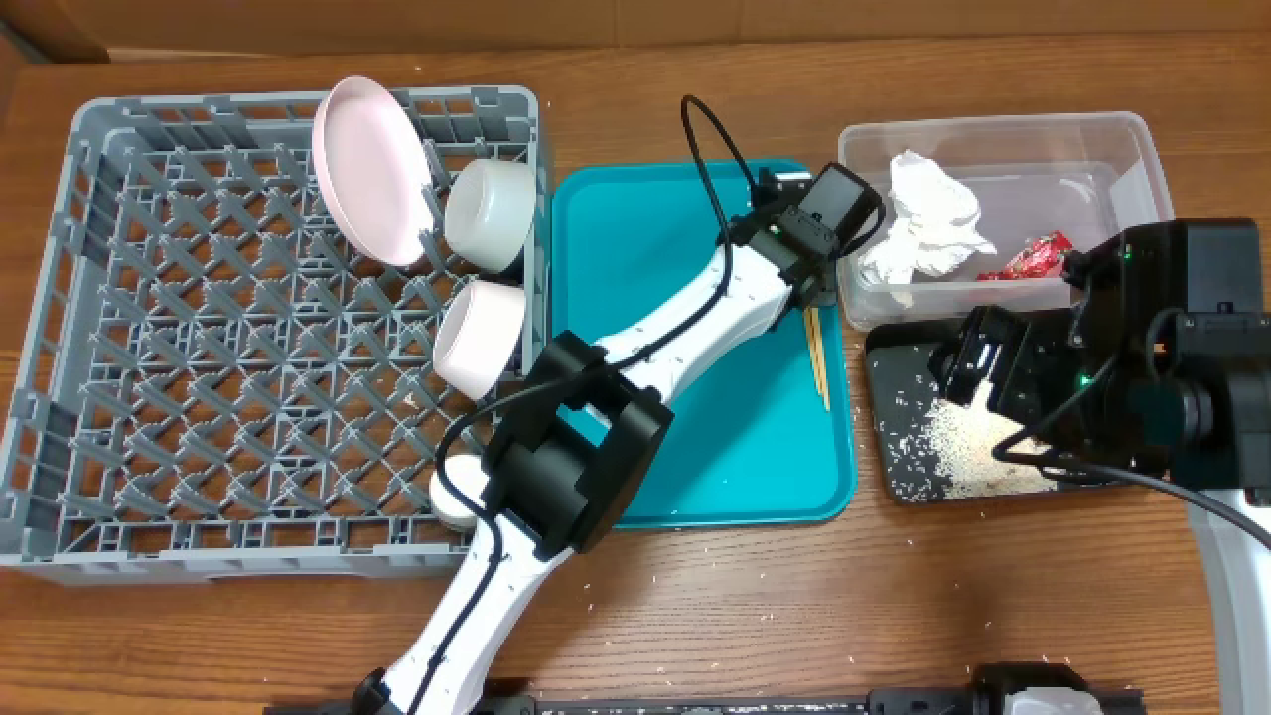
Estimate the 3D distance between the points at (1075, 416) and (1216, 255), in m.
0.125
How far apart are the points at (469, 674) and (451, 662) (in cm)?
2.2
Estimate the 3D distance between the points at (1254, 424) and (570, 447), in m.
0.367
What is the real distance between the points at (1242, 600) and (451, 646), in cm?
47.4
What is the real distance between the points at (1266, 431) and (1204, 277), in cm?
9.5
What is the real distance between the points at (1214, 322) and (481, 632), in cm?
48.1
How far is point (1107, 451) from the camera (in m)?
0.584
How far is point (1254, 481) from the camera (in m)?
0.392
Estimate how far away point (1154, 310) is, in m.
0.481
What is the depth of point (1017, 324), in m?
0.578
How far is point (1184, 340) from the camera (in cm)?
45.6
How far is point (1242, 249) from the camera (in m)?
0.455
